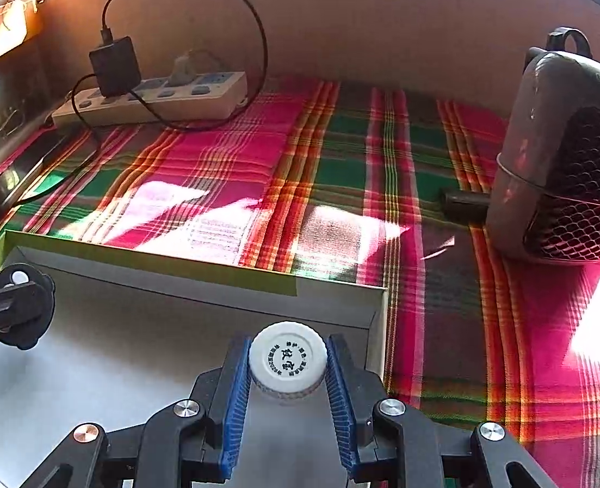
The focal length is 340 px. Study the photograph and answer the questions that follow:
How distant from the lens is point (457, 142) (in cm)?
28.3

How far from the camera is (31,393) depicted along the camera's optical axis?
127 millimetres

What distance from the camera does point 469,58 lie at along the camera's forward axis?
12.03 inches

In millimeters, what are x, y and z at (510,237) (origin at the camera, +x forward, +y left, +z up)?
(170, -125, 5)

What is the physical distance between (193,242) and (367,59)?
29.9 cm

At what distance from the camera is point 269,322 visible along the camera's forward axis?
159 mm

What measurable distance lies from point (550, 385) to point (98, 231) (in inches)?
11.85

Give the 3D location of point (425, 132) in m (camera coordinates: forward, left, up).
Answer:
(0.293, -0.121, 0.108)

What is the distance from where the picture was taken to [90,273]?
6.79 inches

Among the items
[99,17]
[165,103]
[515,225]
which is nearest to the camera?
[515,225]

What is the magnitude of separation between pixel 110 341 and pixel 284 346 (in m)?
0.10

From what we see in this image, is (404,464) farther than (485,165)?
No

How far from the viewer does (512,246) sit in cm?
17.3

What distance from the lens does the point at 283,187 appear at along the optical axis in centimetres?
23.4

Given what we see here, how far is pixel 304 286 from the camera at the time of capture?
139 mm

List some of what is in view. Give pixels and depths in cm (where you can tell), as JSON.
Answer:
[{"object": "small white round jar", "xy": [288, 358], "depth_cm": 10.8}, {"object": "small grey heater", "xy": [575, 162]}]

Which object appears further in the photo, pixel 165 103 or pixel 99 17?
pixel 99 17

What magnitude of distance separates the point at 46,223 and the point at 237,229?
17.0 centimetres
